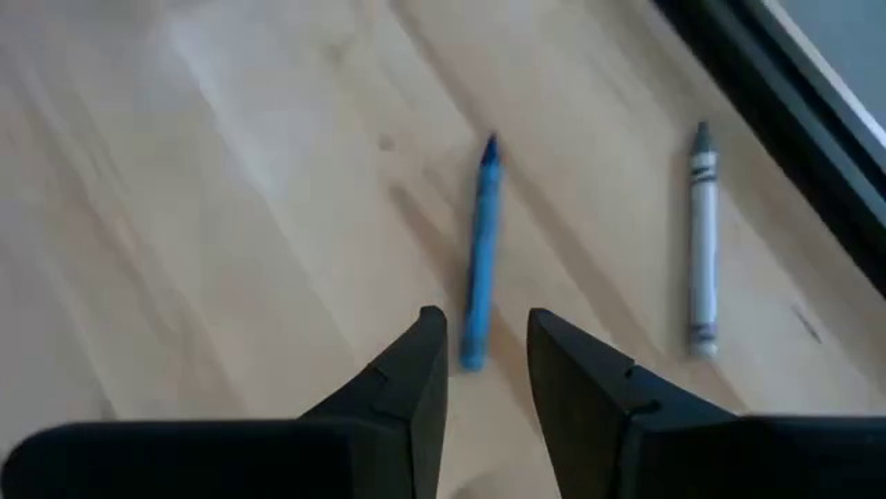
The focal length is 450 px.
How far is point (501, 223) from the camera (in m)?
0.18
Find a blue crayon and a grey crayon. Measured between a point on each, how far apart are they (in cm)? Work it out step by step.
Blue crayon: pixel (479, 264), depth ≈ 17.1 cm
Grey crayon: pixel (703, 257), depth ≈ 17.4 cm
Gap in the image plane ≈ 8.8 cm
Depth gap = 17.4 - 17.1 = 0.3 cm
Straight-line distance = √(gap in the image plane² + depth gap²) = √(8.8² + 0.3²) = 8.8 cm
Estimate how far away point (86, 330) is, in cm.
17.6
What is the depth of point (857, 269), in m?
0.17
